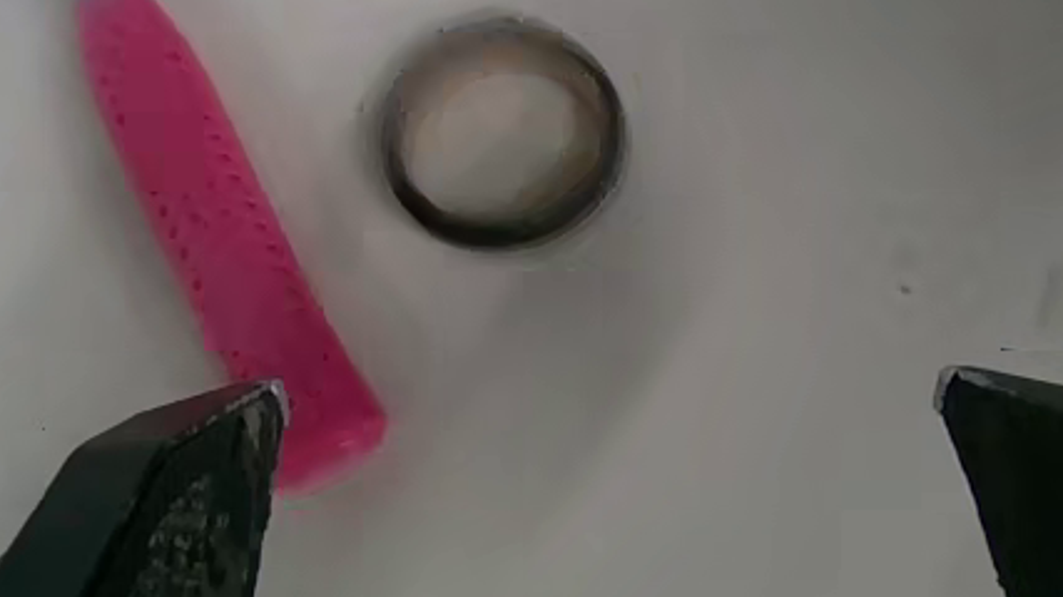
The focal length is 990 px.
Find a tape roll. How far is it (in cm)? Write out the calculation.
Pixel: (501, 165)
Opposite edges: (392, 188), (608, 80)
Apparent size = √((608 - 392)² + (188 - 80)²) = 241 px
Real size ≈ 4.2 cm
Depth = focal length · real size / apparent size = 990 · 4.2 / 241 = 17.3 cm
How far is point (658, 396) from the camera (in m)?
0.16
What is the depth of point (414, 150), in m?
0.17
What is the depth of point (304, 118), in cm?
17.2
